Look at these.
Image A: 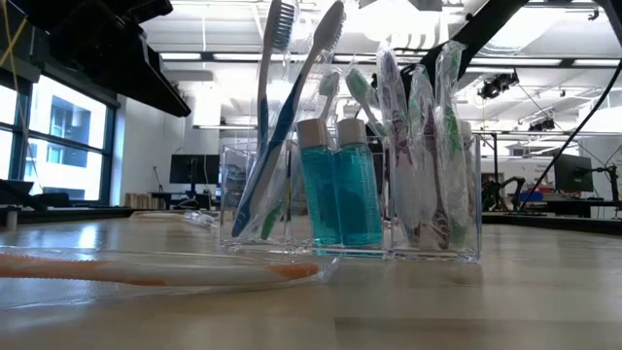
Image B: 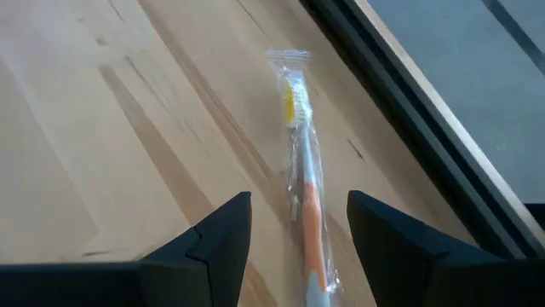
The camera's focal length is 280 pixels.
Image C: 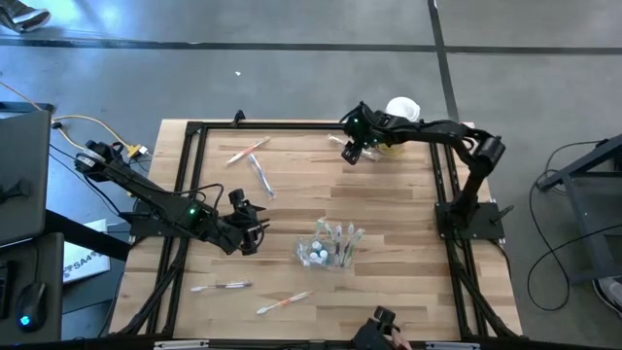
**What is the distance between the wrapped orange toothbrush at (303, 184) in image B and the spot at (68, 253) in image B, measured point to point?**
5.3 inches.

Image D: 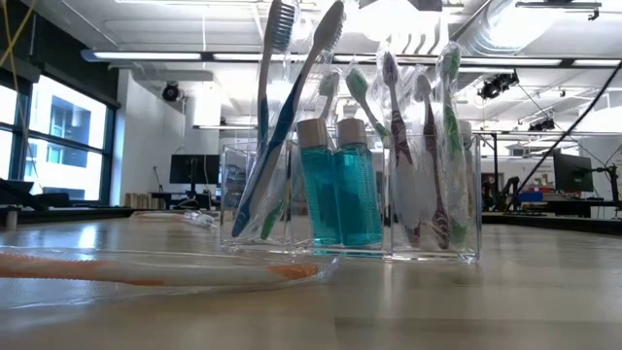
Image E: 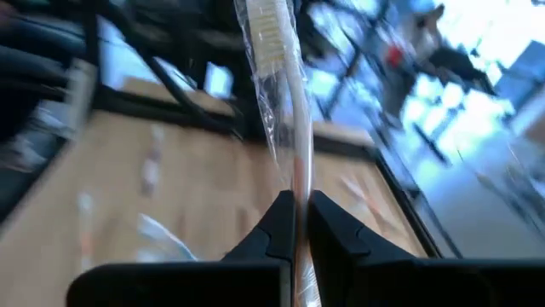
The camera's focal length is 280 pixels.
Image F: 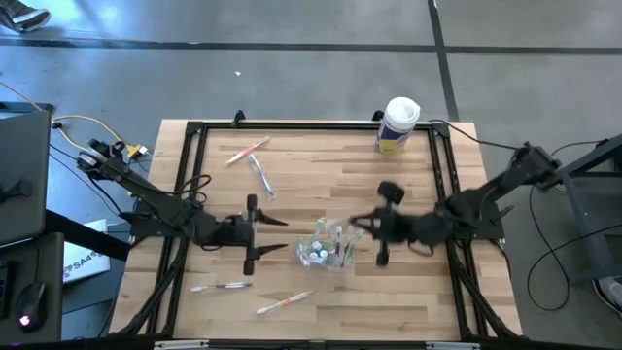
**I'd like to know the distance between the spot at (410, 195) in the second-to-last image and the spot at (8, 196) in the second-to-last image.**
31.5 inches.

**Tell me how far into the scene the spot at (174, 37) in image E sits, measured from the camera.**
10.5 inches.

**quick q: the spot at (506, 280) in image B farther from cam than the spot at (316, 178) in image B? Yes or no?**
No.

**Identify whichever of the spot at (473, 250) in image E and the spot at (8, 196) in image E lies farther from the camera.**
The spot at (473, 250) in image E.

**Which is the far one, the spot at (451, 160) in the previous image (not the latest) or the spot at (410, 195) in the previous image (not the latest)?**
The spot at (451, 160) in the previous image (not the latest).

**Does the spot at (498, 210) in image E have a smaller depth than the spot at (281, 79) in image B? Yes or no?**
No.

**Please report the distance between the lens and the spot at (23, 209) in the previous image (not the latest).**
15.4 inches.

